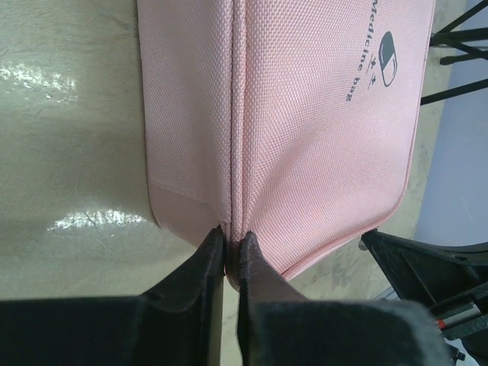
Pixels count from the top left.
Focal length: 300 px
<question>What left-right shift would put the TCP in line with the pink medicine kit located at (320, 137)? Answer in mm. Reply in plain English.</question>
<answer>My estimate is 47 millimeters right.</answer>
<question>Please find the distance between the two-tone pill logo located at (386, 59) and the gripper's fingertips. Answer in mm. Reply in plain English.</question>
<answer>Around 153 millimeters, I'd say.</answer>
